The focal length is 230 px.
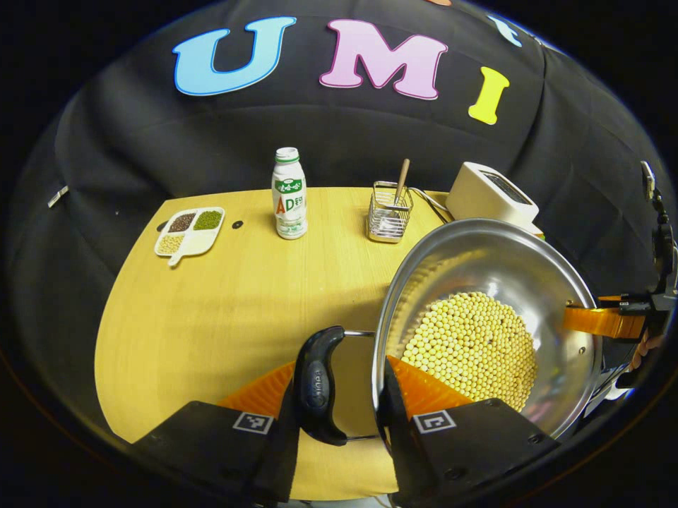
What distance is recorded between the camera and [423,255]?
6.09 inches

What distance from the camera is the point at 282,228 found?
43.5cm

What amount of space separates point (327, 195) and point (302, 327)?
40.7cm

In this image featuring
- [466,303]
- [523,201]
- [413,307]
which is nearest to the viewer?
[413,307]

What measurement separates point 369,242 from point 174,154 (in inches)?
23.58

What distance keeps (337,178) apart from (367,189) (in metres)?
0.11

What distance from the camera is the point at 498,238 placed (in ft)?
0.60

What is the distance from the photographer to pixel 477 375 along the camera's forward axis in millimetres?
153

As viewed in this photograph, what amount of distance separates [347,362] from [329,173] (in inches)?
23.26

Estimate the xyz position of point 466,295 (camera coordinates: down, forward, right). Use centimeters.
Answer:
(5.1, 21.3, 13.7)

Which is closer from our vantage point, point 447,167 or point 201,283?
point 201,283

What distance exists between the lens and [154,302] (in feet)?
1.01

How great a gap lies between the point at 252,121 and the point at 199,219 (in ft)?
1.09

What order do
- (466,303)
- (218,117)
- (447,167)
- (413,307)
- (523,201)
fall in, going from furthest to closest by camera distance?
(447,167) > (218,117) > (523,201) > (466,303) > (413,307)

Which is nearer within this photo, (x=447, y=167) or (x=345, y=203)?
(x=345, y=203)

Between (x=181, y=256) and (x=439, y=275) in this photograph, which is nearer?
(x=439, y=275)

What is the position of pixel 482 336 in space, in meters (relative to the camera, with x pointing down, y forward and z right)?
(0.094, 0.181, 0.144)

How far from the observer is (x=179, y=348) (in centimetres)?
26.0

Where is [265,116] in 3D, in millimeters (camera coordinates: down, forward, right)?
(-423, 484, -198)

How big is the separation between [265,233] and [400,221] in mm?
279

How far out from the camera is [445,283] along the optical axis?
200 mm

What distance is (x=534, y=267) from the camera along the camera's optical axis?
0.18 m

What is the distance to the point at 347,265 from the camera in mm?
415
